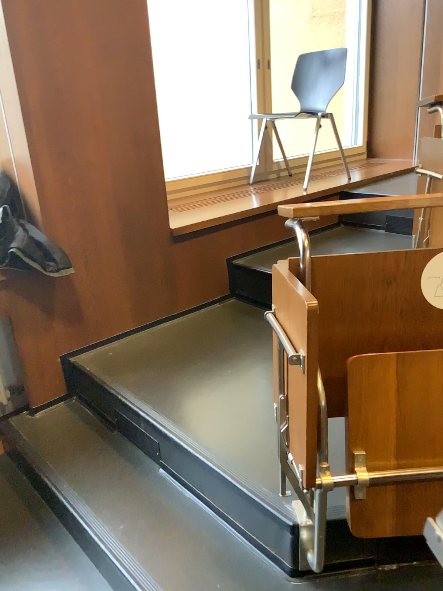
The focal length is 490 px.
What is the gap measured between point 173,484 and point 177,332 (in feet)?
2.85

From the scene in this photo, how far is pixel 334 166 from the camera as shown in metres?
3.90

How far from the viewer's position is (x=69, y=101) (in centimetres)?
190

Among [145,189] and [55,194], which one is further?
[145,189]

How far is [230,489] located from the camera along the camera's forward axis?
142 cm

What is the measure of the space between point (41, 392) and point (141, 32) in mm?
1558

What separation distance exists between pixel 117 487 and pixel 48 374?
2.15ft

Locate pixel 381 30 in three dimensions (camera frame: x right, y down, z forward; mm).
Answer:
(1293, -2090, 3967)

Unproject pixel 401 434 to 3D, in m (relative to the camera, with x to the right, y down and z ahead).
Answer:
(0.40, 0.32, 1.09)

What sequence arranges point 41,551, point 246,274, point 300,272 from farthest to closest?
point 246,274
point 41,551
point 300,272

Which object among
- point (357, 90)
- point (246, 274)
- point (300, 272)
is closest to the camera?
point (300, 272)

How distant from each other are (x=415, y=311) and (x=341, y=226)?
2.28 meters

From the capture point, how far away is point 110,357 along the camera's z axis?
2.16 m

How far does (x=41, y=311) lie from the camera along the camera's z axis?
6.61ft

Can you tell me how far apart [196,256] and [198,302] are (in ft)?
0.84

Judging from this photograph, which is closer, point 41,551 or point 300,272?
point 300,272

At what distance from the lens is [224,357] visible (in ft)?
6.98

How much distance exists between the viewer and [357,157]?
4.24m

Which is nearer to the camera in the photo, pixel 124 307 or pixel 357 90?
pixel 124 307

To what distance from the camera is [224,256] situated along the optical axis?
8.75 feet

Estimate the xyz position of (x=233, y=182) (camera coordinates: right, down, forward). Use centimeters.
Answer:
(9, -74, 341)

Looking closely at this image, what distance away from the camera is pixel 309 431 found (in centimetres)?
99

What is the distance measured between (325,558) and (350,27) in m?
4.09
